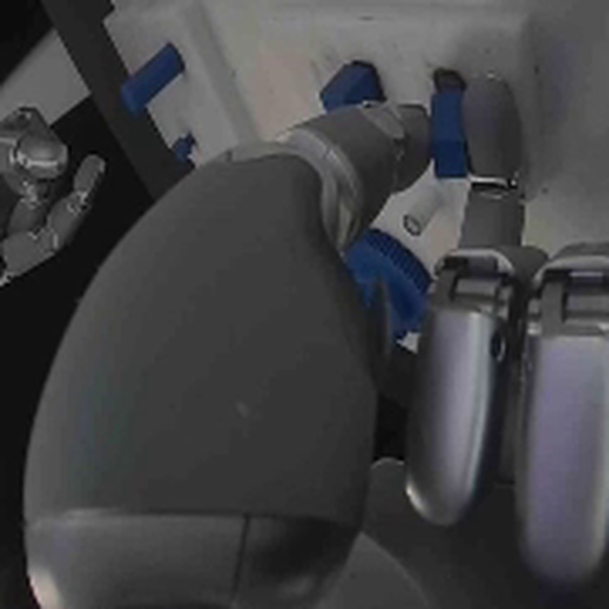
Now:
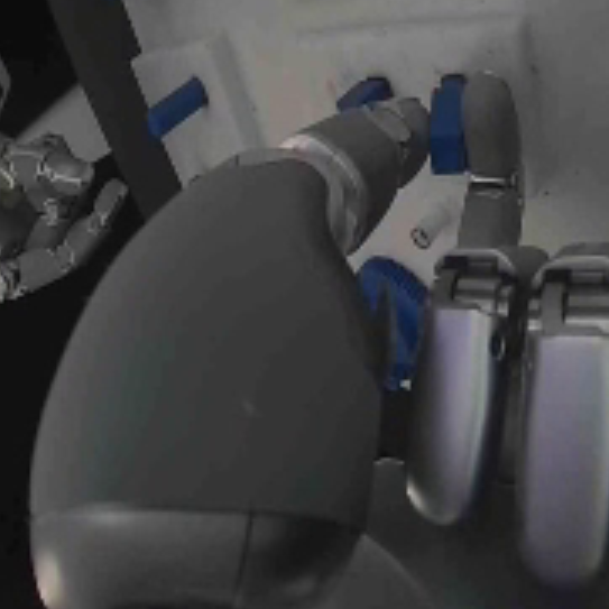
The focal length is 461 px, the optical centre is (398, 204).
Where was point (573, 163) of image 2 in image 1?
[576, 166]
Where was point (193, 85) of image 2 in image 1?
[169, 53]
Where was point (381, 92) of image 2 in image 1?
[370, 81]
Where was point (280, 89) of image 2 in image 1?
[260, 62]
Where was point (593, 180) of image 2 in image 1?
[597, 184]
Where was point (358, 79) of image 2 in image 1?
[343, 61]
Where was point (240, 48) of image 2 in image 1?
[215, 14]
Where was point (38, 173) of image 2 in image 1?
[12, 160]
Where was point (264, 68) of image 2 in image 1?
[241, 36]
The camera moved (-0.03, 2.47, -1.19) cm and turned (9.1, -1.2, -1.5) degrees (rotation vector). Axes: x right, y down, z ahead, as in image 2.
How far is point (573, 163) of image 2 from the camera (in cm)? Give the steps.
In image 1: (576, 166)
Lens distortion: too large to triangulate
Estimated depth: about 14.9 cm
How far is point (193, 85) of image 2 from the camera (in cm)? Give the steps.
In image 1: (169, 53)
Lens distortion: too large to triangulate
Estimated depth: about 27.0 cm
